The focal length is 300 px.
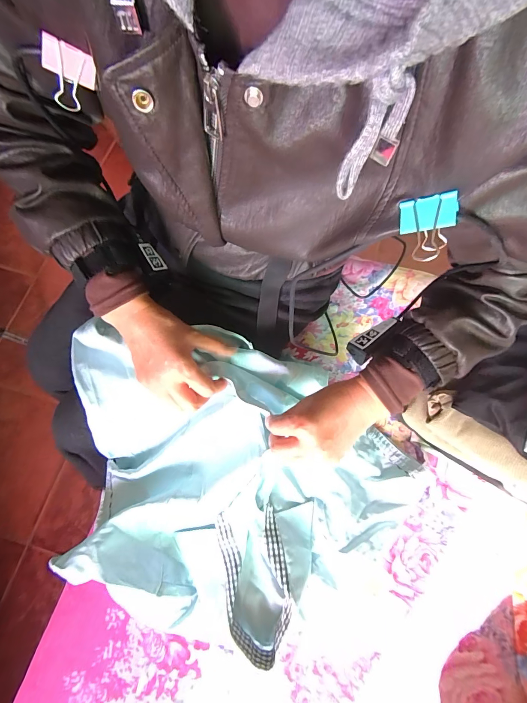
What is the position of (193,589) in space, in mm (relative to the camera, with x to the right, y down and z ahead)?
(-98, 332, 425)

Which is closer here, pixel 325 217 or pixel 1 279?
pixel 325 217

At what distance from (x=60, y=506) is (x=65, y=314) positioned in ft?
2.275

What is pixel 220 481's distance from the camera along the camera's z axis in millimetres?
415

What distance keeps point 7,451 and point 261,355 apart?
3.299 ft

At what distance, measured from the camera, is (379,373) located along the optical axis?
32.6 cm

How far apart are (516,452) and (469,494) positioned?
13.4cm

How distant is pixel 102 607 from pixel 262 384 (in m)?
0.381

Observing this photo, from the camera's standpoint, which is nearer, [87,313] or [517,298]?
[517,298]

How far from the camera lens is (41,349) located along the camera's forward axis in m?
0.502

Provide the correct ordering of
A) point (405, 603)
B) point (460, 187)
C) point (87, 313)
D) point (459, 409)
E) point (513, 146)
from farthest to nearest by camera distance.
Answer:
point (87, 313) > point (405, 603) > point (459, 409) > point (460, 187) > point (513, 146)

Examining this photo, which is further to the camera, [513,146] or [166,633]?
[166,633]

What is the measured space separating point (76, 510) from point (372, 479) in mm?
880

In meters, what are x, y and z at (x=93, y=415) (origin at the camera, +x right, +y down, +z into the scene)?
(-0.238, 0.089, 0.427)

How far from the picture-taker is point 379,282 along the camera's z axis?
566 millimetres

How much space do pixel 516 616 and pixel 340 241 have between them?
584 millimetres

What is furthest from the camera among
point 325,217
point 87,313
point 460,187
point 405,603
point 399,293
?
point 399,293

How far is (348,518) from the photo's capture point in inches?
17.30

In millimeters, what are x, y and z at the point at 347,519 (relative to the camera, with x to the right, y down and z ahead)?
(121, 242, 438)

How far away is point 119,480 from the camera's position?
18.10 inches

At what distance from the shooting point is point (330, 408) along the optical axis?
0.323 m

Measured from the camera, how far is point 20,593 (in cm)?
84.7

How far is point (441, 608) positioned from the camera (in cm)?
43.1
